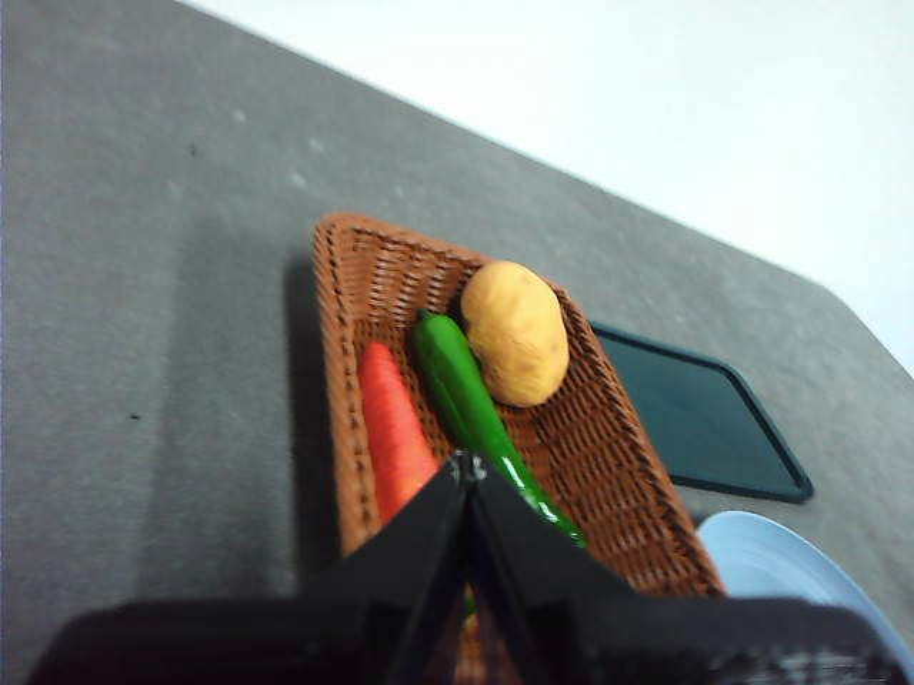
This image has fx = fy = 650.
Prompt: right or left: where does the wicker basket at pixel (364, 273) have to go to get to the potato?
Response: right

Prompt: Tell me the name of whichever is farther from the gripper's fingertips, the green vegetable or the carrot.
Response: the green vegetable

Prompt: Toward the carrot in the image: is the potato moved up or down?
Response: down

